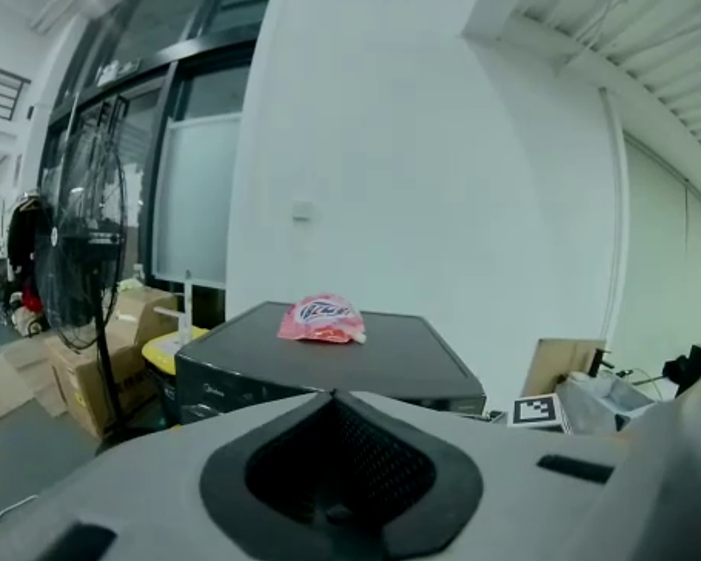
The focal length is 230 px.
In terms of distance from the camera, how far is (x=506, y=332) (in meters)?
1.109

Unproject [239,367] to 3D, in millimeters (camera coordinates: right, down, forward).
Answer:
(-196, 159, 374)

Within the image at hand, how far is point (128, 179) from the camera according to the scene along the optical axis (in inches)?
52.60

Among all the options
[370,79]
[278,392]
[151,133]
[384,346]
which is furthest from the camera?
[151,133]

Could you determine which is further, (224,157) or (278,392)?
(224,157)

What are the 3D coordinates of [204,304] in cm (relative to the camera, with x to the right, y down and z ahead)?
(-106.7, 18.1, 150.2)

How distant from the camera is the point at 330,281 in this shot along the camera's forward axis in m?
1.094

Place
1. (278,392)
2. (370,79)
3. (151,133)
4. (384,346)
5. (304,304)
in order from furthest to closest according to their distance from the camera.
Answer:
1. (151,133)
2. (370,79)
3. (304,304)
4. (384,346)
5. (278,392)

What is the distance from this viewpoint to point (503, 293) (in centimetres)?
108.1

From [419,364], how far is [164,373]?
1.024 metres

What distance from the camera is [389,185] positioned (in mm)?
1026

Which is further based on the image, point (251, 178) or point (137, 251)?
point (137, 251)

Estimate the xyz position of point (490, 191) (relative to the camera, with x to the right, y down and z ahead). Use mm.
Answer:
(684, -421, 1014)

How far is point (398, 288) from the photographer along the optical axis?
109.0 cm

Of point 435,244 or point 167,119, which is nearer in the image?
point 435,244

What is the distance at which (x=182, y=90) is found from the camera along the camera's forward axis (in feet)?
4.243

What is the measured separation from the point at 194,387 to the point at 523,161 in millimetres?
1567

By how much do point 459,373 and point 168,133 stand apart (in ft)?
7.450

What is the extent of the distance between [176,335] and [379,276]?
3.519ft

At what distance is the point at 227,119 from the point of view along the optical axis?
4.237 ft

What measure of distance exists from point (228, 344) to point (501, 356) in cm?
129.8

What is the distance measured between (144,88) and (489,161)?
8.947ft

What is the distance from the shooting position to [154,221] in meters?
1.380
